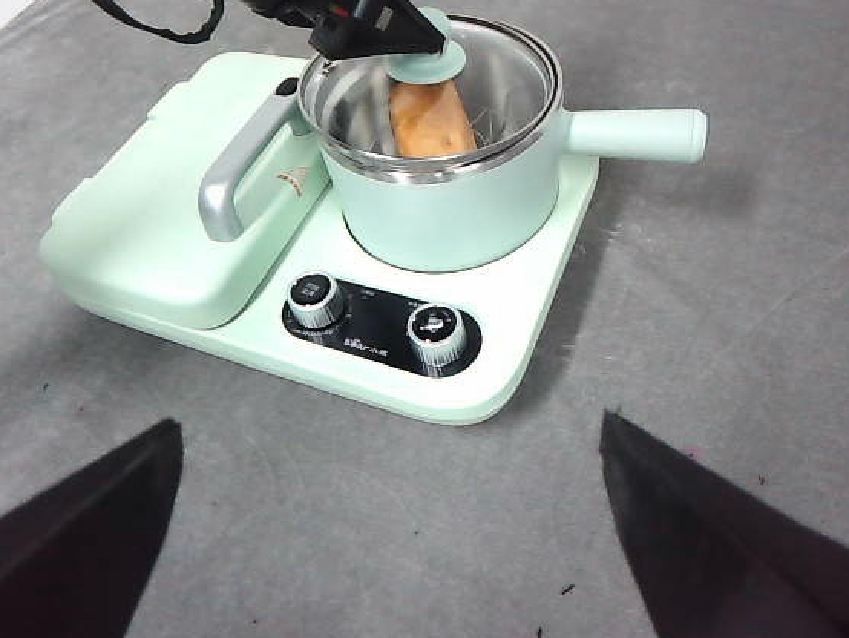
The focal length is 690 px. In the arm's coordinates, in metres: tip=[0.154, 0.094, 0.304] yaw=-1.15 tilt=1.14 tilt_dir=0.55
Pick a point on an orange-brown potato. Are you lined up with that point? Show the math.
Orange-brown potato: pixel (431, 126)
Going straight down, the gripper lands: below the picture
Gap right in the picture ~ -0.012 m
Gap up in the picture ~ 0.285 m
Picture right, in the arm's axes = (cos(yaw), sin(yaw)) = (cos(-1.15), sin(-1.15)) = (0.408, -0.913)
Picture up, in the arm's axes = (-sin(yaw), cos(yaw)) = (0.913, 0.408)
Move = gap right * picture right + gap up * picture up = -0.012 * (0.408, -0.913) + 0.285 * (0.913, 0.408) = (0.255, 0.127) m
Target = tip + move = (0.154, 0.094) + (0.255, 0.127) = (0.409, 0.221) m
Length of the move = sqrt(0.255**2 + 0.127**2) = 0.285 m
Lined up (within 0.02 m)? 0.285 >= 0.02, so no
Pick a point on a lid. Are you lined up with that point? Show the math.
Lid: pixel (509, 85)
Going straight down, the gripper lands: below the picture
Gap right in the picture ~ 0.039 m
Gap up in the picture ~ 0.341 m
Picture right, in the arm's axes = (cos(yaw), sin(yaw)) = (cos(-1.15), sin(-1.15)) = (0.408, -0.913)
Picture up, in the arm's axes = (-sin(yaw), cos(yaw)) = (0.913, 0.408)
Move = gap right * picture right + gap up * picture up = 0.039 * (0.408, -0.913) + 0.341 * (0.913, 0.408) = (0.327, 0.104) m
Target = tip + move = (0.154, 0.094) + (0.327, 0.104) = (0.481, 0.198) m
Length of the move = sqrt(0.327**2 + 0.104**2) = 0.343 m
Lined up (within 0.02 m)? 0.343 >= 0.02, so no
